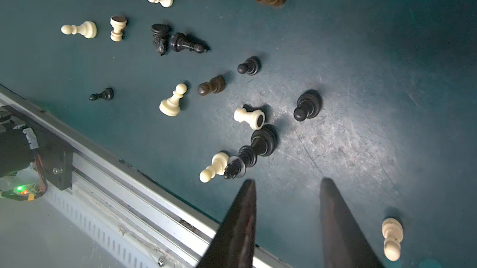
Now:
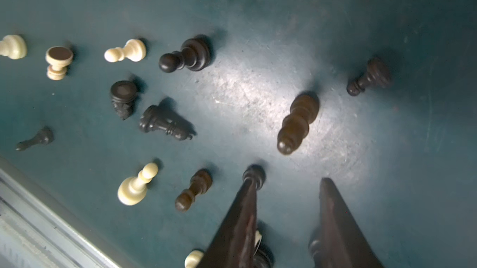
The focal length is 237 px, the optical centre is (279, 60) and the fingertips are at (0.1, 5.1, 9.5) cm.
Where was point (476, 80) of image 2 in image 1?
out of view
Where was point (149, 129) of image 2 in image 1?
[178, 48]
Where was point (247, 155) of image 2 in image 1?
[246, 51]
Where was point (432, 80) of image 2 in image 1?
out of view
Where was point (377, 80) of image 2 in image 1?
out of view
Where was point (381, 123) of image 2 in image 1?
out of view
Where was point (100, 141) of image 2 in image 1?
[146, 82]
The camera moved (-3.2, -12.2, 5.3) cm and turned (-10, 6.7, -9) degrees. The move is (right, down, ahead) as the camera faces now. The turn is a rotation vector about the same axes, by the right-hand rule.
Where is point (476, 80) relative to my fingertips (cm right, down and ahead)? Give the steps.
Same point in image 1: out of view, so can't triangulate
Depth by eye ≈ 12.3 cm
Right of the camera = (x - centre x) * depth / focal length = (476 - 279) * 12.3 / 237 = 10.2 cm
Down from the camera = (y - centre y) * depth / focal length = (80 - 60) * 12.3 / 237 = 1.0 cm
Offset = (right, down, depth) - fingertips = (10.2, 1.0, 12.3) - (0.1, 5.1, 9.5) = (10.1, -4.1, 2.8) cm
Between the fingers? no
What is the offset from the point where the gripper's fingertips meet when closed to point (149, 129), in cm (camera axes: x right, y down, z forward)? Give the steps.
Same point in image 1: (178, 48)
Lens distortion: small
Corrected for the turn = (178, 48) rotated by (10, -6.7, 9) degrees = (146, -16)
Parallax in y = -16 - 129 = -145 px
Pixels from centre = -16 - 60 = -76 px
Depth = (focal length * move down - pixels from centre * move ahead) / parallax = (237 * (-12.2) - (-76) * 5.3) / (-145) = (-2891.4 - (-402.8)) / (-145) = -2488.6 / (-145) = 17.2 cm
Right of the camera ≈ -9.5 cm
Down from the camera ≈ 4.7 cm
Offset = (right, down, depth) - fingertips = (-9.5, 4.7, 17.2) - (0.1, 5.1, 9.5) = (-9.6, -0.4, 7.7) cm
Between the fingers? no
